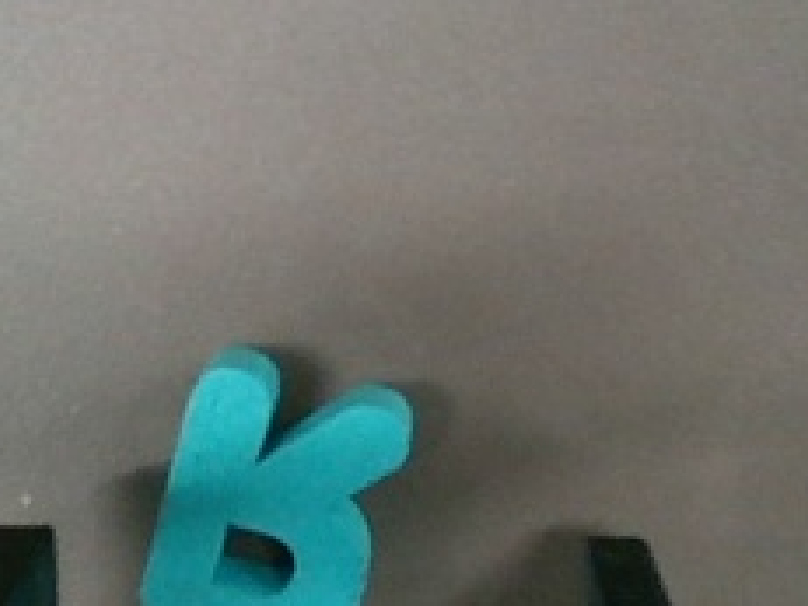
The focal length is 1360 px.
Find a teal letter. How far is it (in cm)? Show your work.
Location: (278, 506)
Opposite edges: (165, 478), (367, 534)
Size in the image = √((367 - 165)² + (534 - 478)²) = 210 px
Actual size ≈ 2.4 cm
Distance = focal length × actual size / size in the image = 1360 × 2.4 / 210 = 15.5 cm
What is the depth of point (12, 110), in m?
0.15
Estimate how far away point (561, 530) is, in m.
0.16
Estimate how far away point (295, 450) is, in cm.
15.1
